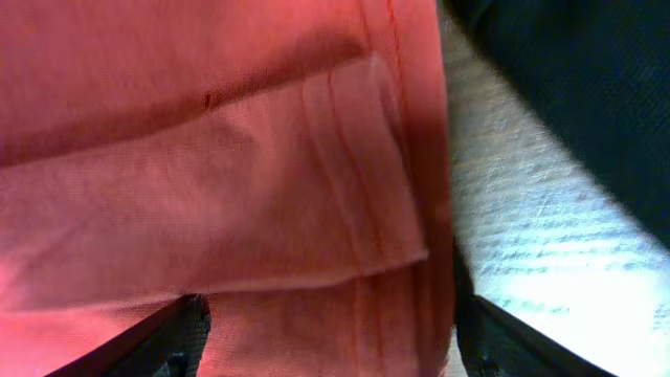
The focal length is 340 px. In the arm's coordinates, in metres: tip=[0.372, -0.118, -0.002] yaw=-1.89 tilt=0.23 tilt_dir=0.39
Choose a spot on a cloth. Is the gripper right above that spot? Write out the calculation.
Cloth: pixel (224, 172)
Spot straight below the gripper: (333, 303)
Error right in the image ≈ -0.031 m
Error up in the image ≈ 0.038 m
Image right, in the arm's axes = (cos(yaw), sin(yaw)) = (cos(-1.89), sin(-1.89)) = (-0.314, -0.949)
Image up, in the arm's axes = (-sin(yaw), cos(yaw)) = (0.949, -0.314)
Move = error right × image right + error up × image up = -0.031 × (-0.314, -0.949) + 0.038 × (0.949, -0.314) = (0.046, 0.017) m
New position = tip + move = (0.372, -0.118) + (0.046, 0.017) = (0.418, -0.101) m
Distance to move = √(0.046² + 0.017²) = 0.049 m
Lined up (within 0.02 m)? 0.049 ≥ 0.02, so no
